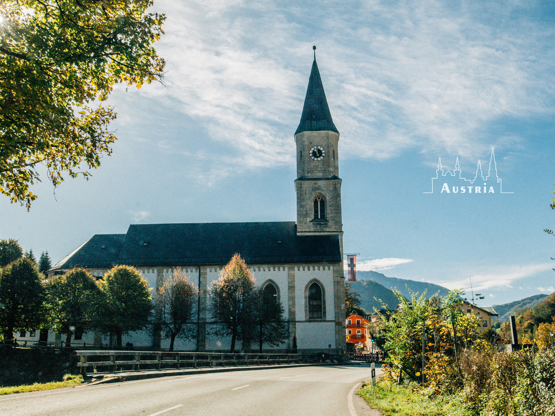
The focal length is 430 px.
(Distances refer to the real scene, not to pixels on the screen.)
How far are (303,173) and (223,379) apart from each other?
34.3 metres

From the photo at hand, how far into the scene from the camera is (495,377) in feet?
27.1

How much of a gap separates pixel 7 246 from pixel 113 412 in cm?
8477

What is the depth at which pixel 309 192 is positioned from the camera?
155ft

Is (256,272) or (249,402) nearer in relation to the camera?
(249,402)

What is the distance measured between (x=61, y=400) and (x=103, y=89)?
6.92 meters

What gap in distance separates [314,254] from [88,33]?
122ft

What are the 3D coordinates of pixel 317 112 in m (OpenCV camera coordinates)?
(4.67, -10.98, 49.86)

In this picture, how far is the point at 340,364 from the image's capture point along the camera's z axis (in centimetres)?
3794

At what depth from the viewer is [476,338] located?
12854 millimetres

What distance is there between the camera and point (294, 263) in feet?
145

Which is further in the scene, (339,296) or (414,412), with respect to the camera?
(339,296)

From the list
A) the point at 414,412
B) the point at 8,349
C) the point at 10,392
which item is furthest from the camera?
the point at 8,349

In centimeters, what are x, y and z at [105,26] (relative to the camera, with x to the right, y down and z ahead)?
(-358, -377, 900)

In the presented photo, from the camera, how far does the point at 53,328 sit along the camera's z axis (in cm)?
3801

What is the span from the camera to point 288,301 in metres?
43.1

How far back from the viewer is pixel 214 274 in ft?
147

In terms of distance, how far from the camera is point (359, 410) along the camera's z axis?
9.87m

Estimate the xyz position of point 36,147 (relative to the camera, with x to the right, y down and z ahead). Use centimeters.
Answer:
(-489, -122, 881)

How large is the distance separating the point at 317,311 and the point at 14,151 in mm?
37158

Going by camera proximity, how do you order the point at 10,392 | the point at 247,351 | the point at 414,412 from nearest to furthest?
the point at 414,412 < the point at 10,392 < the point at 247,351

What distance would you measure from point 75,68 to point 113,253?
132ft

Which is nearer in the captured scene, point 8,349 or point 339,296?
point 8,349
